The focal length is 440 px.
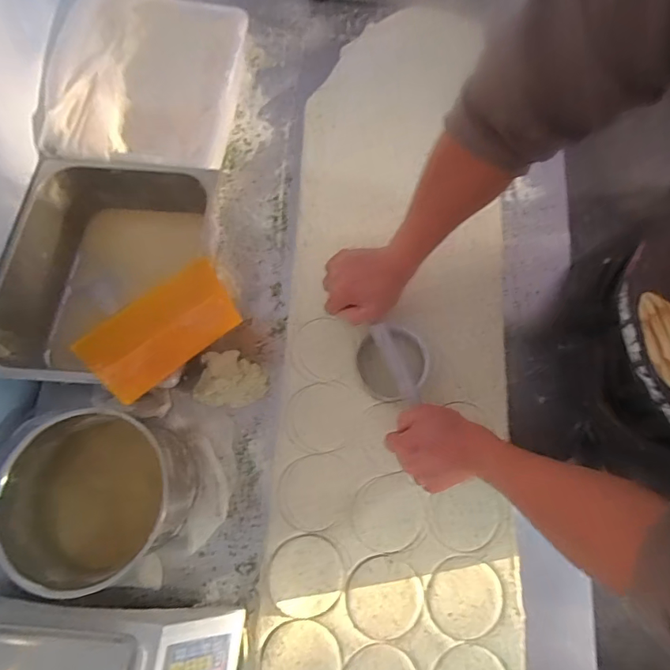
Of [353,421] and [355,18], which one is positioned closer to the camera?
[353,421]

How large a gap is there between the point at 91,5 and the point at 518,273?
2.646 ft

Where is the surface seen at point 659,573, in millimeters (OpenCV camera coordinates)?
(205, 150, 261)

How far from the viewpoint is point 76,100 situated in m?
0.72

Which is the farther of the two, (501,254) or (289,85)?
(289,85)

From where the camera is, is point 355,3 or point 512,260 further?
point 355,3

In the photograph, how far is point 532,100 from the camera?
0.33 meters

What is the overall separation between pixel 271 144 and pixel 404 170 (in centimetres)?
24.2

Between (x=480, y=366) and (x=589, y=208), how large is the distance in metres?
1.36

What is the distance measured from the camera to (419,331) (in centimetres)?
65.3

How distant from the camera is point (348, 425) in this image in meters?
0.65

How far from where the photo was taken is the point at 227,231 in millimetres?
755

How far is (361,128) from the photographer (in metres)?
0.77

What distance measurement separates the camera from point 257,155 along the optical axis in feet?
2.60

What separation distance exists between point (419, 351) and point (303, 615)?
377 millimetres

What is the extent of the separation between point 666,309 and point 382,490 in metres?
0.43

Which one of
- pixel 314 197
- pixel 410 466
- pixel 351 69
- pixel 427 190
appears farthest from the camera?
pixel 351 69

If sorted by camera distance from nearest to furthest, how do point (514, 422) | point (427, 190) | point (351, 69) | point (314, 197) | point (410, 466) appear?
point (427, 190), point (410, 466), point (514, 422), point (314, 197), point (351, 69)

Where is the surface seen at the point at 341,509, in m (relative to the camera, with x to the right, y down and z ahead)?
(0.013, 0.237, 0.616)

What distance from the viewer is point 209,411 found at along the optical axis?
67.2 centimetres

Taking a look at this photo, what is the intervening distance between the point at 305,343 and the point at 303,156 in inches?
13.01

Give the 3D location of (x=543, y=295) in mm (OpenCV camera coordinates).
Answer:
(338, -65, 681)

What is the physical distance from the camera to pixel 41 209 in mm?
726
